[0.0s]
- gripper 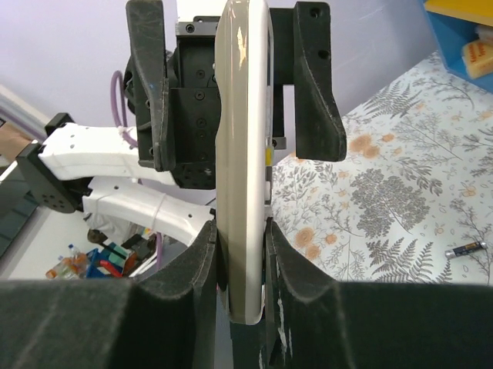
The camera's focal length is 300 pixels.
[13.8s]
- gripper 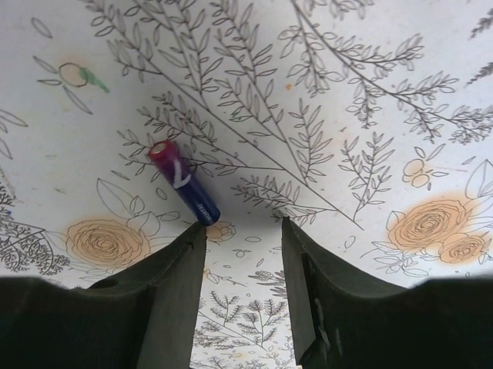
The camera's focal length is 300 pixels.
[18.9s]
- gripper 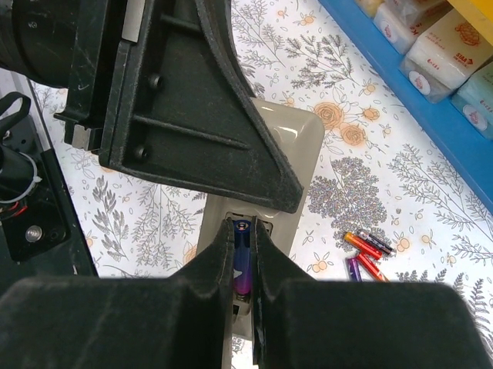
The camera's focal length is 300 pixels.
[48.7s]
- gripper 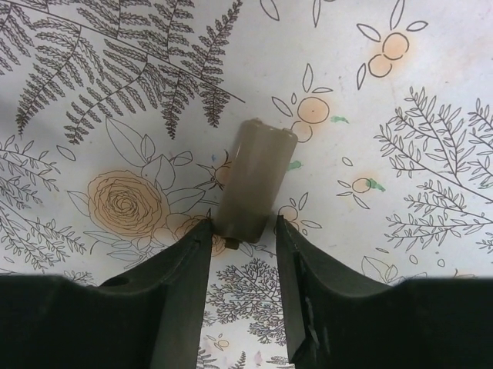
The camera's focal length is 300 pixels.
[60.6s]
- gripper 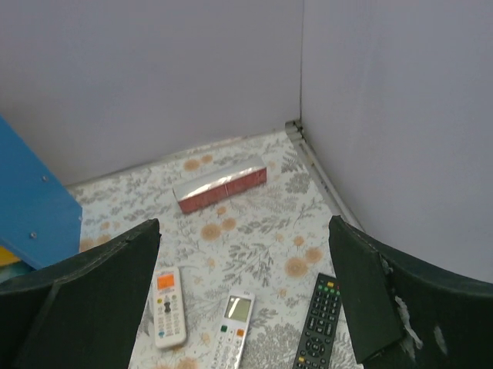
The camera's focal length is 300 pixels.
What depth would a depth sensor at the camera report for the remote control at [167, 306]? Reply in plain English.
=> Approximately 20 inches.
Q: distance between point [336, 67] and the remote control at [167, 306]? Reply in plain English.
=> approx 20 inches
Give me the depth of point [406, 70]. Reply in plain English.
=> The depth is 15 inches.
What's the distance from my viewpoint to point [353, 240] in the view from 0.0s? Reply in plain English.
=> That's 19 inches.
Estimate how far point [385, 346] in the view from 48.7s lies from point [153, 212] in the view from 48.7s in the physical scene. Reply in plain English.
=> Estimated: 5 inches.
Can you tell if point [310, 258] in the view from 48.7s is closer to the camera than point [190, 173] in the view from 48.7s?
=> yes
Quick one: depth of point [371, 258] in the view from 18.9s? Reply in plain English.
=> Maybe 13 inches.
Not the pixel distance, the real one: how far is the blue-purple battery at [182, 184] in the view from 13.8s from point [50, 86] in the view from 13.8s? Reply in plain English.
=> It comes to 2 inches.
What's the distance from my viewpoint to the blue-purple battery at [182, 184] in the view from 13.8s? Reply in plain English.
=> That's 5 inches.
